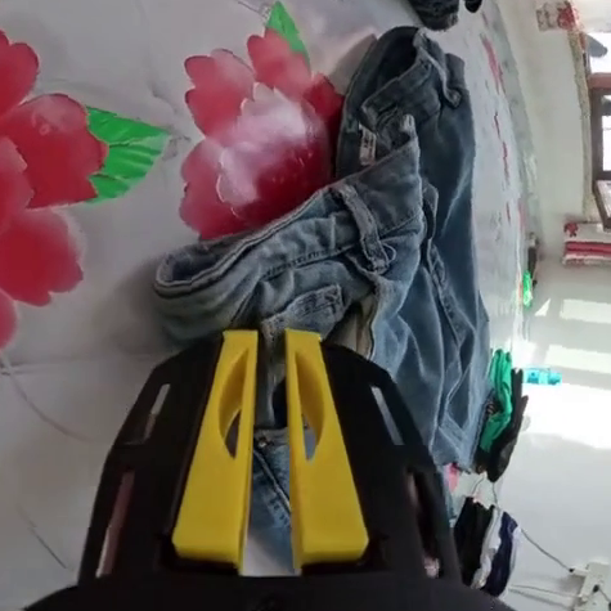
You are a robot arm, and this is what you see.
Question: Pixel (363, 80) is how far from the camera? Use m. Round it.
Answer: roughly 0.27 m

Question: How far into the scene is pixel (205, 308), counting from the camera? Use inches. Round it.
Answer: roughly 6 in

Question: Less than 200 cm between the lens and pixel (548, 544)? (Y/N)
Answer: Y

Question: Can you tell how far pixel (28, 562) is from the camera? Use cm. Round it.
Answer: roughly 10 cm

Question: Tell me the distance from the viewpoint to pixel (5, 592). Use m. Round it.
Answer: roughly 0.09 m

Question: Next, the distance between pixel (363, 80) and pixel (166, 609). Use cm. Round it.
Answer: roughly 34 cm

